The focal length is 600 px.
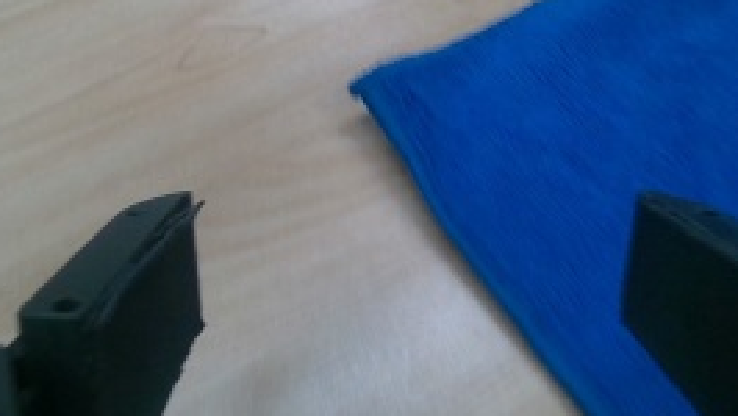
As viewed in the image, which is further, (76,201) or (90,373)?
(76,201)

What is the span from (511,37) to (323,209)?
8.6cm

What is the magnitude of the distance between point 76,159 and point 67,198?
0.013 meters

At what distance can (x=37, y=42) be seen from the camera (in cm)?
19.1

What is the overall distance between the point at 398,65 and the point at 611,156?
6.9 centimetres

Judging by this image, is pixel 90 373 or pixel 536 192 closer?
pixel 90 373

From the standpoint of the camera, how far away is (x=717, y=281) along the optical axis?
8.1 centimetres

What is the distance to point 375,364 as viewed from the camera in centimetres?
14.6

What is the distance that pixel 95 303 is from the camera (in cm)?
6.5

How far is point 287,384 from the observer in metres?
0.142

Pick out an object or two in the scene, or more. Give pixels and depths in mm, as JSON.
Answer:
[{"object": "cloth", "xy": [733, 70], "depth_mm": 192}]

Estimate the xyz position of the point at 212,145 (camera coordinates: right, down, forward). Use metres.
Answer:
(-0.046, -0.018, 0.175)

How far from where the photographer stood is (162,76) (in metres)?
0.187

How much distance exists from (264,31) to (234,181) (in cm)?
5.9

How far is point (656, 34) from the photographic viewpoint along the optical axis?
199 millimetres

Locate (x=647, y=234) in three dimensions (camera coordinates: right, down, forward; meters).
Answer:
(0.043, 0.004, 0.095)

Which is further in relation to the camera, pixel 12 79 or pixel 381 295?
pixel 12 79

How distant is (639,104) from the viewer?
184mm
